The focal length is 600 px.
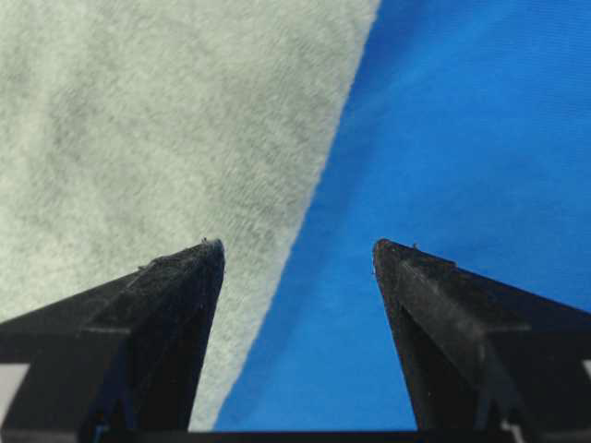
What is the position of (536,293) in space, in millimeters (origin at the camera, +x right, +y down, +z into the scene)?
(111, 28, 271)

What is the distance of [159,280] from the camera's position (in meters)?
0.116

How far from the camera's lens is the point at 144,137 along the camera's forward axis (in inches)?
9.48

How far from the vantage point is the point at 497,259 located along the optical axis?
0.893 ft

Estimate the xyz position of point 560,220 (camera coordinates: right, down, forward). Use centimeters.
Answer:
(12.0, -0.5, 26.9)

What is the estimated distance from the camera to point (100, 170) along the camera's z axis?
24.3 cm

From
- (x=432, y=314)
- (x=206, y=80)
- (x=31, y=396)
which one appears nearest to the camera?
(x=31, y=396)

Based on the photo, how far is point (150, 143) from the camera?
9.48 inches

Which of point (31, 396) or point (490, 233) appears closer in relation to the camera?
point (31, 396)

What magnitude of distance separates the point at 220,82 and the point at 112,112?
0.045m

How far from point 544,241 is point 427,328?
181 mm

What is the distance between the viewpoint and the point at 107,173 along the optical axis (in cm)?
24.3

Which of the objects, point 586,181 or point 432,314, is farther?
point 586,181

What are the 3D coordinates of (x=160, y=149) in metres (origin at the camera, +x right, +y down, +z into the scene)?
(-0.053, -0.033, 0.240)

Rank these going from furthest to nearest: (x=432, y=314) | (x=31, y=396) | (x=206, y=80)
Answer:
(x=206, y=80)
(x=432, y=314)
(x=31, y=396)

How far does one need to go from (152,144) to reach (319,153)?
0.221ft

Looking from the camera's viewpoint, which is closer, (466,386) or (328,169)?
(466,386)

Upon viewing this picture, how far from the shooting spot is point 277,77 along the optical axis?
23.7 centimetres

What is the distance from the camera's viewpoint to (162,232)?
9.54 inches

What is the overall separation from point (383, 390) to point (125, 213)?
0.142m

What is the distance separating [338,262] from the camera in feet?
0.916

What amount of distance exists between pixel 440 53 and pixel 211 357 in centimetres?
16.7

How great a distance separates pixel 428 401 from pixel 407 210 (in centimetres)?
16.5
